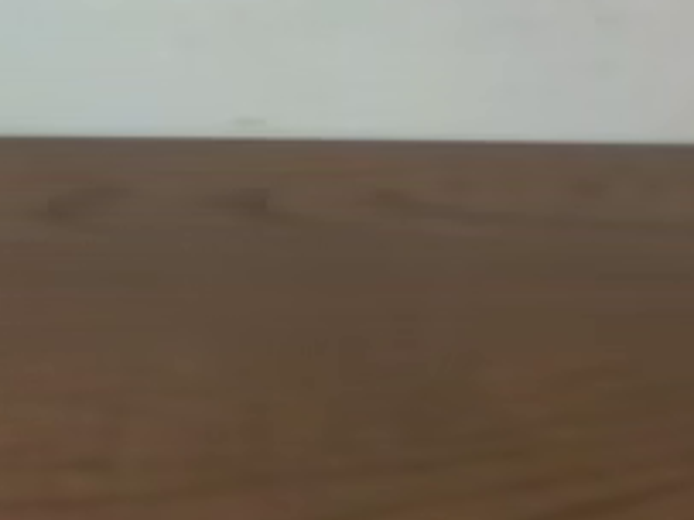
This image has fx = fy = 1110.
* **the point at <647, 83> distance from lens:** 0.657 m.
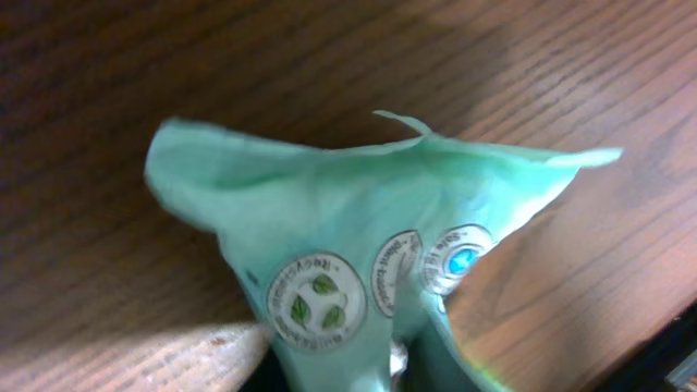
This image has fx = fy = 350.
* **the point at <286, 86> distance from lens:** 0.072 m.
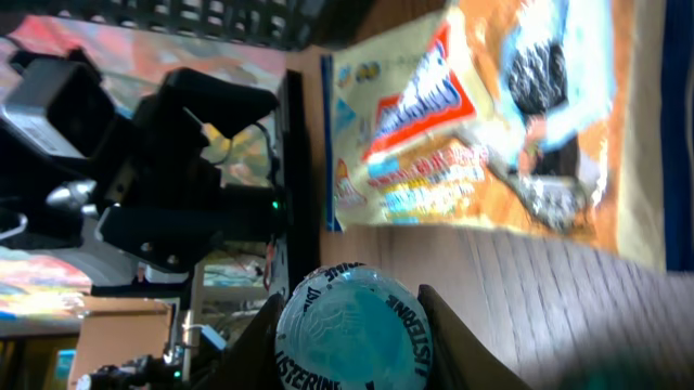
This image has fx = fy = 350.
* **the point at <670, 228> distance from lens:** 0.082 m.
